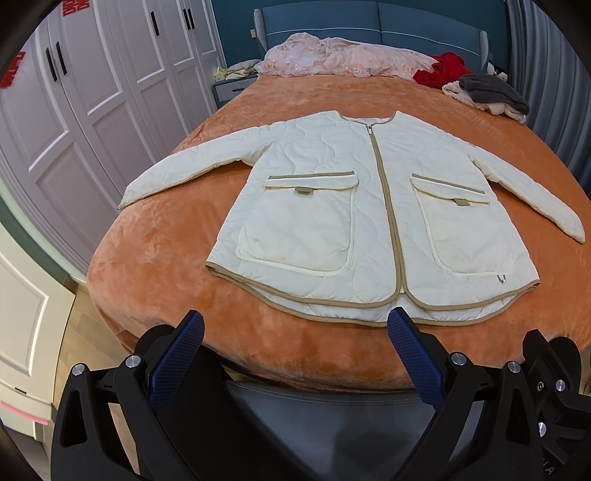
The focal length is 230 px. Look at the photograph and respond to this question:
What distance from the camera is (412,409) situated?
0.195 m

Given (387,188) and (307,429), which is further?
(387,188)

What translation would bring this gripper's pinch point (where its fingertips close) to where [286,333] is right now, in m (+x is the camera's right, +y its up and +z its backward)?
(-0.011, -0.063, -0.122)

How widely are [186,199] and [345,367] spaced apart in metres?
0.415

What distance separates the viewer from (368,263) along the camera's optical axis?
26.6cm

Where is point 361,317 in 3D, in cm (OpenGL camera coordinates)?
(7.0, -7.5, -23.6)

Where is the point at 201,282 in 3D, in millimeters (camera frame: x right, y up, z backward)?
(-134, -47, -299)

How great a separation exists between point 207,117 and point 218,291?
5.980 feet

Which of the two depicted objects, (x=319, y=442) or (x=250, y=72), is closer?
(x=319, y=442)

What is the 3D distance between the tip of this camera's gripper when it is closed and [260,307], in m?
0.154

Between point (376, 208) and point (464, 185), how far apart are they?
0.663 ft

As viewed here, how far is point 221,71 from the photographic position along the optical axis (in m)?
1.480

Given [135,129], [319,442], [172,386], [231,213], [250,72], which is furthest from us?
[250,72]

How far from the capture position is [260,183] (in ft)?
1.289

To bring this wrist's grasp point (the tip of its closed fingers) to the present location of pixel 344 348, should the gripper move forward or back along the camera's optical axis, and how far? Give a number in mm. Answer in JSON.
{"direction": "forward", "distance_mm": 105}

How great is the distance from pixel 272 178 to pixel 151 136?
1.191 m

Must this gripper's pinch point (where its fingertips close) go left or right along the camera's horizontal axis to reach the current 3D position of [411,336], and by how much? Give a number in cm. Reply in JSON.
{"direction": "right", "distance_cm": 4.9}

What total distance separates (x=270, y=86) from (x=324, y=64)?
1.368ft

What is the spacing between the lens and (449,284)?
231 millimetres

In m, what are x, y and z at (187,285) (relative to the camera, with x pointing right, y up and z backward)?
(-0.157, -0.052, -0.298)

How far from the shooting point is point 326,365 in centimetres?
23.1

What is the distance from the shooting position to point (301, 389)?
0.263m

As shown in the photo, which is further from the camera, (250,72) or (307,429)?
(250,72)

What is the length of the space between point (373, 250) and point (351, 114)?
545mm

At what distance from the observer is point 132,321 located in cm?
30.4

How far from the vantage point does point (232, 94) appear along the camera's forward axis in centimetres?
155.8

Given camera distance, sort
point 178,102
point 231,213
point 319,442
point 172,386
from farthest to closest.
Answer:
1. point 178,102
2. point 231,213
3. point 319,442
4. point 172,386
